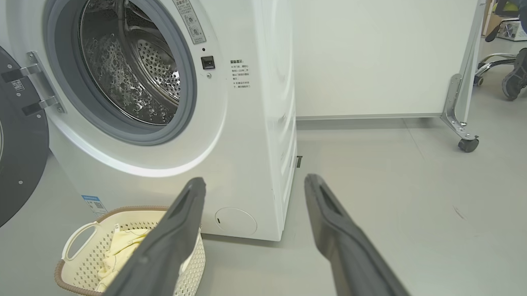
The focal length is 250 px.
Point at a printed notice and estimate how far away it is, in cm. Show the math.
Pixel: (239, 66)
Endpoints: (238, 59), (242, 88)
Size in the image = sqrt((242 - 238)^2 + (88 - 59)^2) = 29 px
Real size: about 4.5 cm
Distance = focal length * real size / size in the image = 250 * 4.5 / 29 = 38.8 cm
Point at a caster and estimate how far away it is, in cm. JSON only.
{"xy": [467, 145], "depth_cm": 85.0}
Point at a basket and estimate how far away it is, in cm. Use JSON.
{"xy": [76, 270], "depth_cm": 53.6}
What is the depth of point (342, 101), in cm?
103.1
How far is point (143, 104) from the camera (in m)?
0.619
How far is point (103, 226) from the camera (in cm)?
61.4
